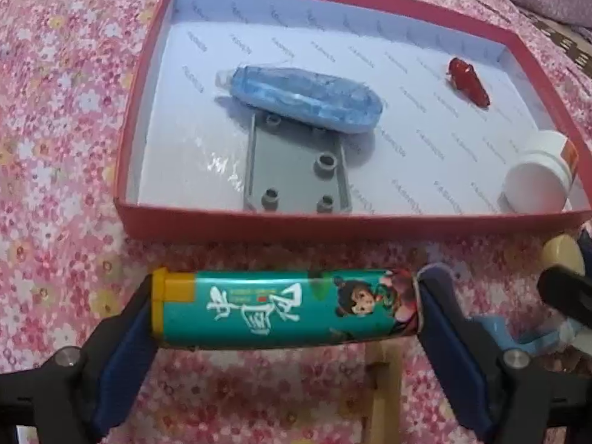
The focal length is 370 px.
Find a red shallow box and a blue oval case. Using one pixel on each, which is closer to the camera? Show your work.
Red shallow box: pixel (359, 222), depth ≈ 13.9 cm
Blue oval case: pixel (302, 100), depth ≈ 17.6 cm
Comparison: 13.9 < 17.6
Answer: red shallow box
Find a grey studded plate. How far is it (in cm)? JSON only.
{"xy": [299, 172], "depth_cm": 16.8}
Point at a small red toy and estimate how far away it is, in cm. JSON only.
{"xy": [468, 80], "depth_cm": 23.1}
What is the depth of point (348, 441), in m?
0.115
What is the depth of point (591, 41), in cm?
62.8
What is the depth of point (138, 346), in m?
0.086
